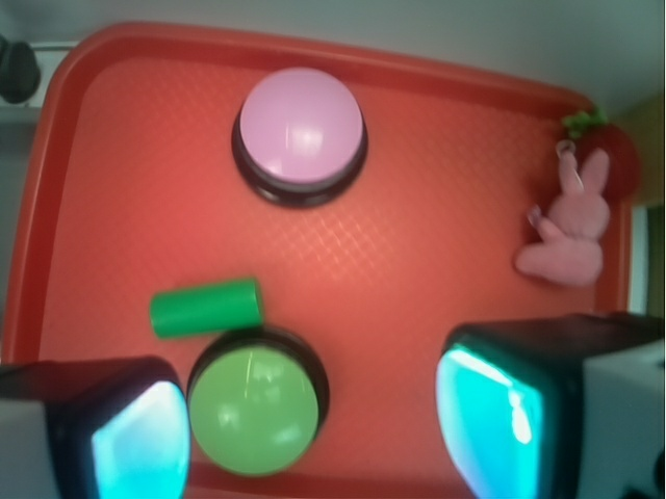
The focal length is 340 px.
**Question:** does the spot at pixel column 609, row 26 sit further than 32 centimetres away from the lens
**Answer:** No

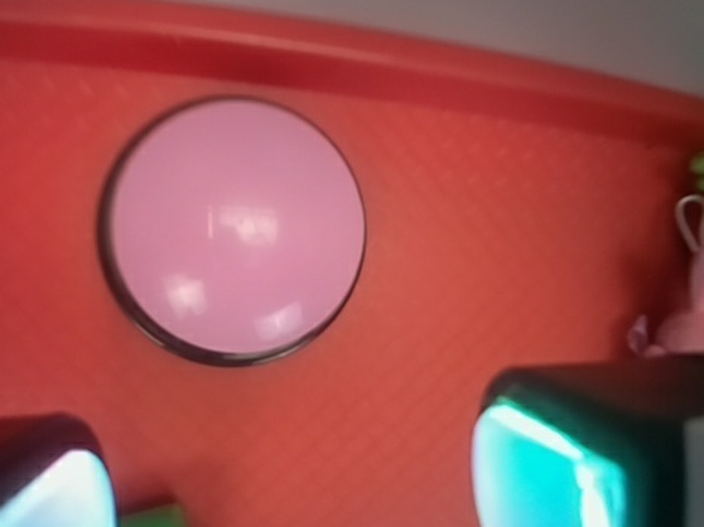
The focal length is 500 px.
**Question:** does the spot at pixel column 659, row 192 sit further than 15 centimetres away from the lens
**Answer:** Yes

